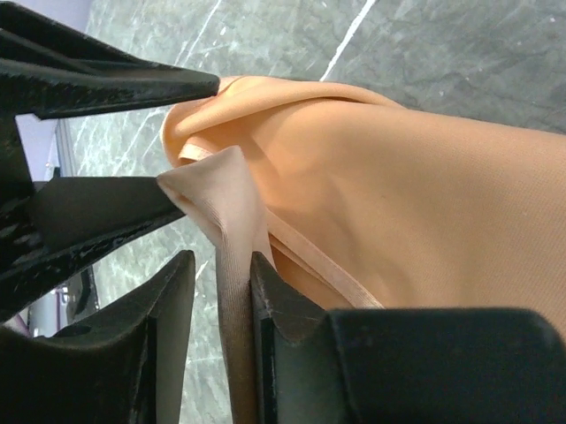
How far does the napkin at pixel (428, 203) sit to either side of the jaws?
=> right by 62 mm
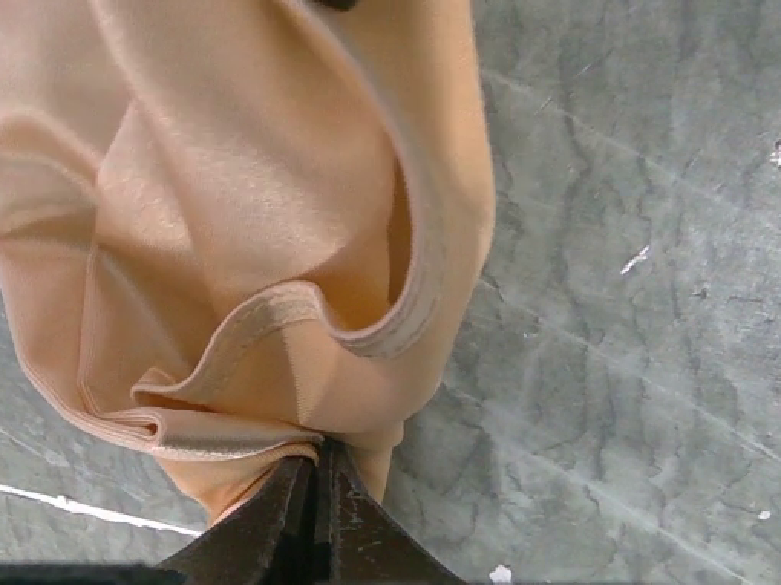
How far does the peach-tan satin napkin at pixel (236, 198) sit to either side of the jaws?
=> left by 13 mm
